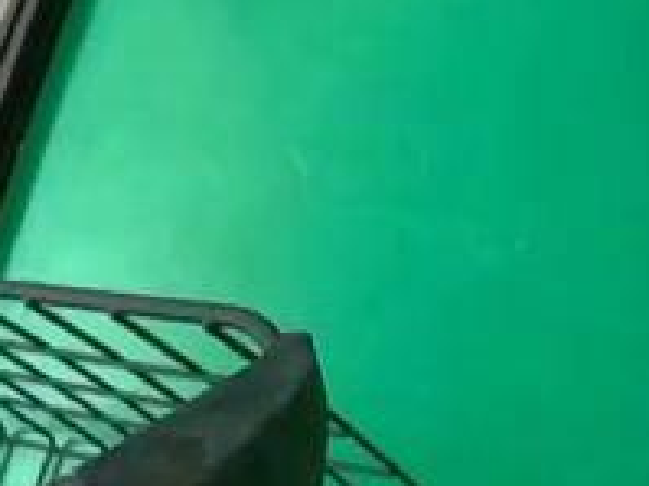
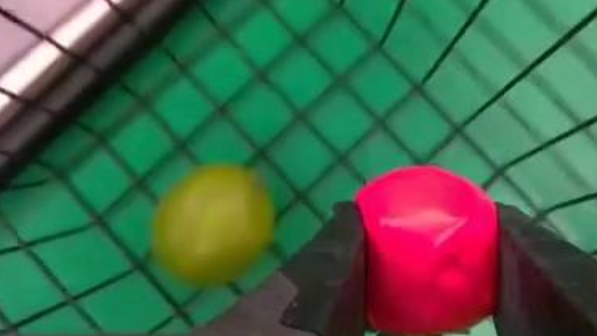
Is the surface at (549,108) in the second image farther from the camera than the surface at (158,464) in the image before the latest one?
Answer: yes
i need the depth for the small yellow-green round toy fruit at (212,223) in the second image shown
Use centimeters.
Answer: approx. 20.9 cm
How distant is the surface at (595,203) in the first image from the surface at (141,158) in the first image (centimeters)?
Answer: approx. 20.3 cm
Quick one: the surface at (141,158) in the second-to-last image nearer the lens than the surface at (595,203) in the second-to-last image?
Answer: no
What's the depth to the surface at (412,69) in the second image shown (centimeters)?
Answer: approx. 24.1 cm
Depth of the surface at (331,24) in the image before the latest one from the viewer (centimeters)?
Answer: approx. 41.7 cm
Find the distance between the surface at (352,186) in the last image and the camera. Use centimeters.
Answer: approx. 24.1 cm
